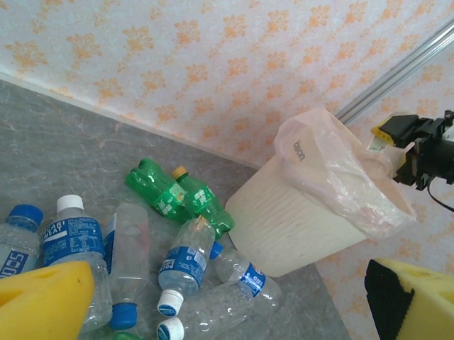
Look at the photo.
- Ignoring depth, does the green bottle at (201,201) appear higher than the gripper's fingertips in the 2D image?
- Yes.
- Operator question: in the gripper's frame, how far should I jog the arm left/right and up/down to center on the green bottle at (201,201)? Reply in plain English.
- To center the green bottle at (201,201) on the tool axis, the gripper moves 49 millimeters to the left and 210 millimeters down.
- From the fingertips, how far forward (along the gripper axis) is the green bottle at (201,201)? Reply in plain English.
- Depth-wise, along the approach, the green bottle at (201,201) lies in front of the fingers by 379 millimeters.
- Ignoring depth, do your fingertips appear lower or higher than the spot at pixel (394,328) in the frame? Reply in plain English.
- The fingertips are higher in the frame.
